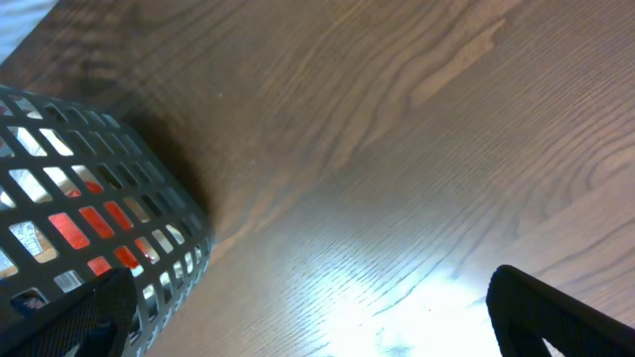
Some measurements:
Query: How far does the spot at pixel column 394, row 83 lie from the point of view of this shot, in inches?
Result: 13.3 inches
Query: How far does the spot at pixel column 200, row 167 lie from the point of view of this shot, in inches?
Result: 14.8 inches
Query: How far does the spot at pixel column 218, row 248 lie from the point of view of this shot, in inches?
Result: 15.3 inches
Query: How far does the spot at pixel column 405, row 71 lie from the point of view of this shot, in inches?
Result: 13.2 inches
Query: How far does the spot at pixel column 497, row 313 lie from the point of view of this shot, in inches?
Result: 3.7 inches
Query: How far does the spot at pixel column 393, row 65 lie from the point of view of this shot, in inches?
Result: 13.3 inches
